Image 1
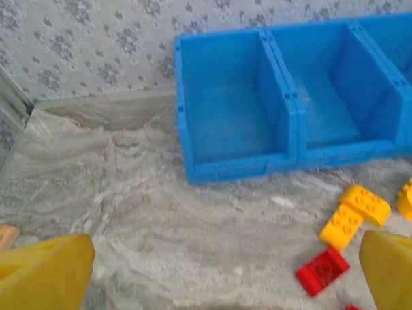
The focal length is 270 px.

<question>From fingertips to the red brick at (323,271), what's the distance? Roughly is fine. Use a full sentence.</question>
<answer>The Euclidean distance from the gripper fingertips to the red brick at (323,271) is 28cm.</answer>
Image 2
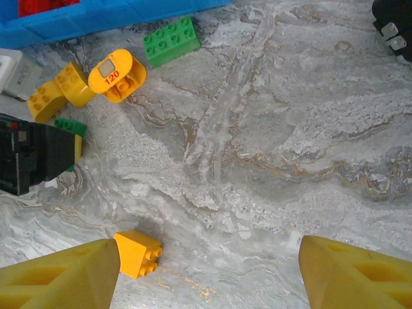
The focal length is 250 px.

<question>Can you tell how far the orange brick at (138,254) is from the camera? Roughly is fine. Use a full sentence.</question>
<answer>In this image, the depth of the orange brick at (138,254) is roughly 24cm.</answer>
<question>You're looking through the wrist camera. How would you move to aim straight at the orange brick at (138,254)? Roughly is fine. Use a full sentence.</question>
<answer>Relative to where the gripper currently aims, the orange brick at (138,254) lies 7cm to the left and 11cm down.</answer>
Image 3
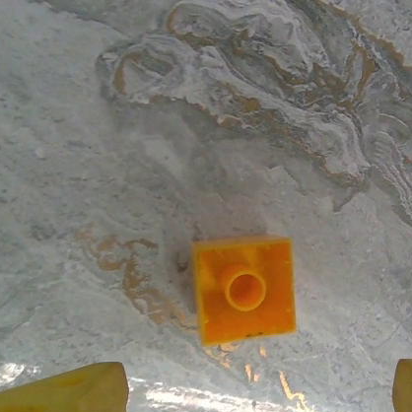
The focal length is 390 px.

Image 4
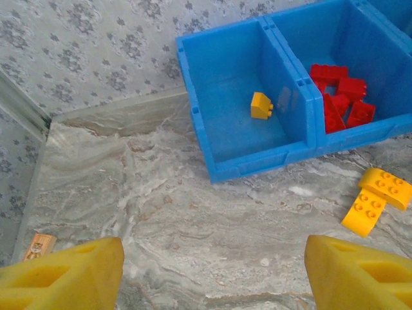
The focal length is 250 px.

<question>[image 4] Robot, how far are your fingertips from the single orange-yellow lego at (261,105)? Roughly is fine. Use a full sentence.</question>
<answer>The straight-line distance between the gripper tips and the single orange-yellow lego at (261,105) is 36cm.</answer>
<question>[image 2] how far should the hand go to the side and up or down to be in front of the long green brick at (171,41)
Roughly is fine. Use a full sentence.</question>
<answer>Before approaching the long green brick at (171,41), the arm must first move 4cm to the left and 7cm up.</answer>
